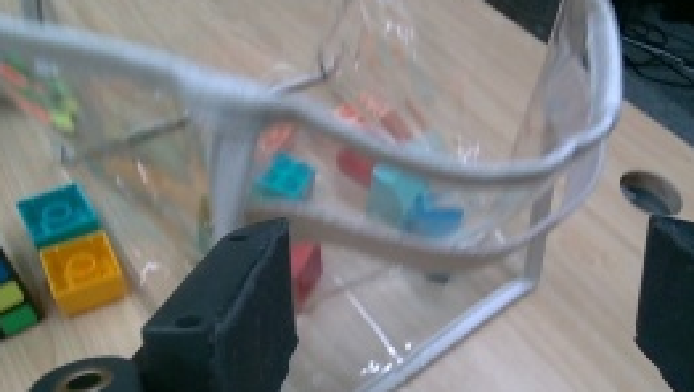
Operator: Can you tell how far the surface at (348, 305) is from the camera?
Robot: 33 cm
Operator: Can you tell me which is farther away, the surface at (602, 56) or the surface at (586, 250)?
Robot: the surface at (586, 250)
Operator: camera to the surface at (467, 335) distance pls
Robot: 32 cm
Operator: What distance is the surface at (584, 17) from the camera at?
Robot: 19 cm
Operator: How far from the camera would you say the surface at (178, 366) is?
Robot: 7 cm
Operator: Determine the distance from the surface at (525, 279) to the surface at (467, 335).
Robot: 6 cm
